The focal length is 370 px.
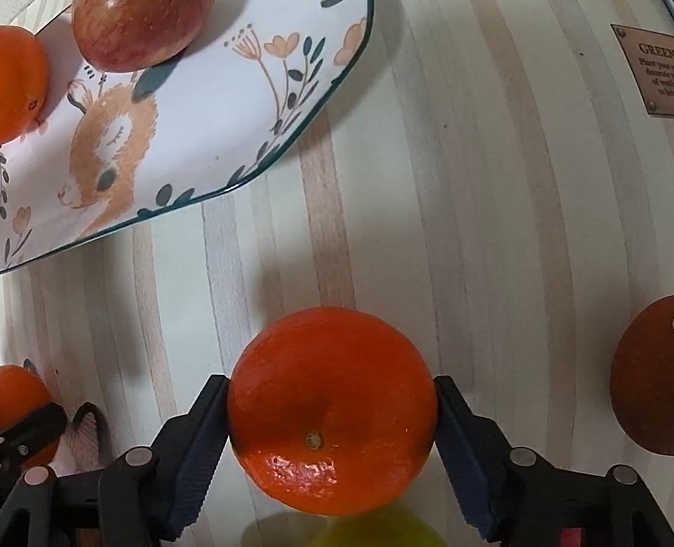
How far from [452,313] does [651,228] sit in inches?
3.69

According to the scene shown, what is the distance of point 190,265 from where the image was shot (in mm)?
149

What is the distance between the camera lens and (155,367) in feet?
0.502

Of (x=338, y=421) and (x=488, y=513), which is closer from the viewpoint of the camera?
(x=488, y=513)

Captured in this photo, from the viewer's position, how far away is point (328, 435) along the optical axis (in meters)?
0.085

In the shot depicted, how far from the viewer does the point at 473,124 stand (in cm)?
12.6

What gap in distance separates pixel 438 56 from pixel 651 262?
119mm

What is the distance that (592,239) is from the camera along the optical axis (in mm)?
117

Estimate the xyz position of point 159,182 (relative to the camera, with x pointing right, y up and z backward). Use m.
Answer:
(-0.071, 0.037, -0.136)

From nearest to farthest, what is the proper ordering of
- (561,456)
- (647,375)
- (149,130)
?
(647,375) < (561,456) < (149,130)

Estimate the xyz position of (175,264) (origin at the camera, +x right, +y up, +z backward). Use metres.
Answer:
(-0.069, 0.004, -0.150)

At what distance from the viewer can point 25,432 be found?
0.384 feet

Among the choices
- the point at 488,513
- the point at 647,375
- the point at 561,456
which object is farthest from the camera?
the point at 561,456

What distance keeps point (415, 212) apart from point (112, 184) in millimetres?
133

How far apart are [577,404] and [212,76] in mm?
201

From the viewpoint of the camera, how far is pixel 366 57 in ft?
0.439

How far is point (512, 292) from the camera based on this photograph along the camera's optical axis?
124 millimetres

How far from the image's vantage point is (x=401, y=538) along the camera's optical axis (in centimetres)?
10.1

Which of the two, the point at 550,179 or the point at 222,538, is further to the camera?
the point at 222,538

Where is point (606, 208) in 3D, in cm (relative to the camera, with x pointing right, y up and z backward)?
(10.4, 2.6, -11.6)

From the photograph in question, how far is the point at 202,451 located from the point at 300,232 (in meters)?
0.085

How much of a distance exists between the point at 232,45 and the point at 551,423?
0.667ft

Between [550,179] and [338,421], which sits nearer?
[338,421]
